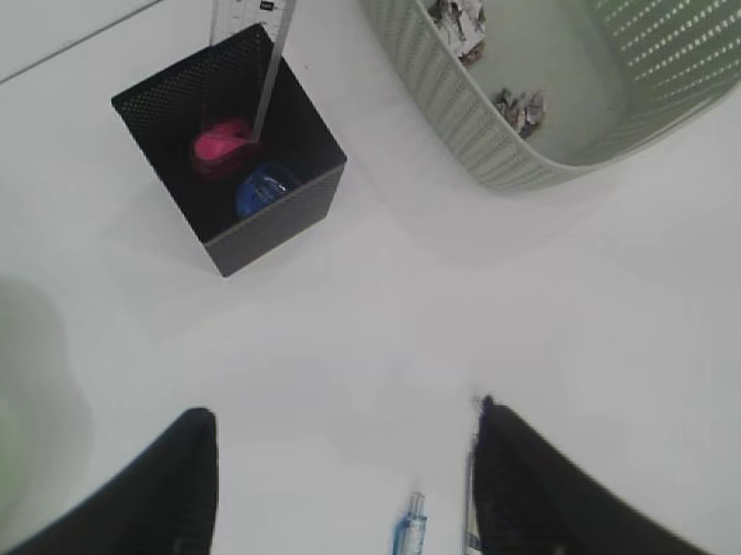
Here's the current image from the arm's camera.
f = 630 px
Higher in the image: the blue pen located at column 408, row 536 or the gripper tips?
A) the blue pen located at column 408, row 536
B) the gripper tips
B

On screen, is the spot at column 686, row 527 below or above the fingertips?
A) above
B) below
B

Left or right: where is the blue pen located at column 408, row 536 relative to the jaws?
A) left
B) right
B

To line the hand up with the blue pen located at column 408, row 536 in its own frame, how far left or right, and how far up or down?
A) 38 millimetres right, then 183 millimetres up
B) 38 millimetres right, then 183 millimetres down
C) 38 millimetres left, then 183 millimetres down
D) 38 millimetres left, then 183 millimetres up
B

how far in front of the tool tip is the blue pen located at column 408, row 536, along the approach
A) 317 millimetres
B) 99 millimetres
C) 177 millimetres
C

